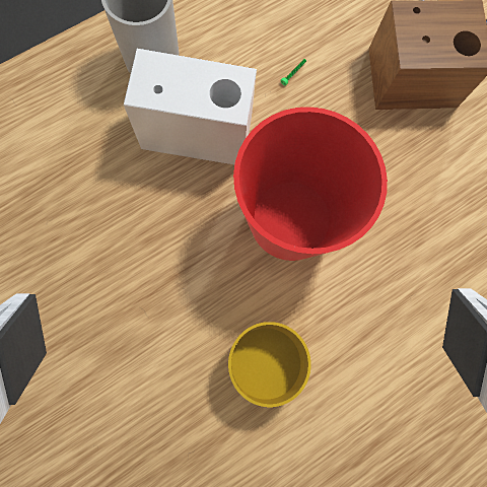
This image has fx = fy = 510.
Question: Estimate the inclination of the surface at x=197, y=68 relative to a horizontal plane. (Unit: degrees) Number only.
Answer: 0

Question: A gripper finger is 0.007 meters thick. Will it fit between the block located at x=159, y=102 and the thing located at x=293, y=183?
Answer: Yep.

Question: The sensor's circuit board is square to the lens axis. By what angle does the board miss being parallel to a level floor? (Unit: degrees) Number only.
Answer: 13

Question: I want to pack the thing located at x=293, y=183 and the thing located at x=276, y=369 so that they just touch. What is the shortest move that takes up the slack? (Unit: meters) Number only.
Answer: 0.041

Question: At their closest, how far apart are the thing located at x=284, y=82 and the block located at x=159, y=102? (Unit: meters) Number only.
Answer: 0.036

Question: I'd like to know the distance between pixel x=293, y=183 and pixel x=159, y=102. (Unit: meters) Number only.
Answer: 0.111

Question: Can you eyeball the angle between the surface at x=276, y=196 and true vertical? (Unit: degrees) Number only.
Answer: 90

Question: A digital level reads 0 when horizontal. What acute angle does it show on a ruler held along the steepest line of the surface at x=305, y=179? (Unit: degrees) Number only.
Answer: 81

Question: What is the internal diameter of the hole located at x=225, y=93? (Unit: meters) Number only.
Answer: 0.019

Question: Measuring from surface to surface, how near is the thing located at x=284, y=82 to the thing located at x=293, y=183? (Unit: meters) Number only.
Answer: 0.073

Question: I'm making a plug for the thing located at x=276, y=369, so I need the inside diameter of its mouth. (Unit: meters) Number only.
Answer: 0.046

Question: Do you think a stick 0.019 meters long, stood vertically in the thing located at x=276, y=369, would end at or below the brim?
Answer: Yep.

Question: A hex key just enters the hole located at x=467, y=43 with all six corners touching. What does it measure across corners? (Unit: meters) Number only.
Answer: 0.019

